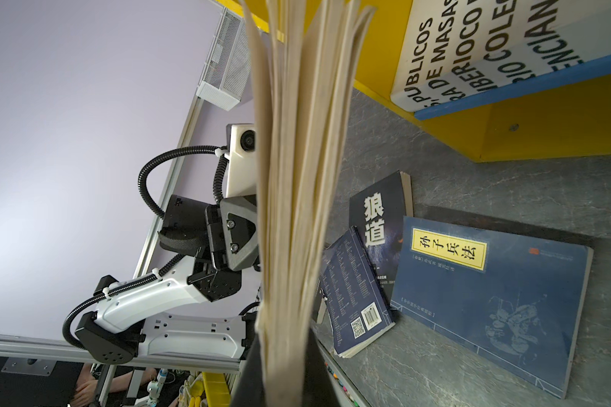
Before I do anything, I need to know how wide the navy book @ (496, 288) is. (in metres)

0.128 metres

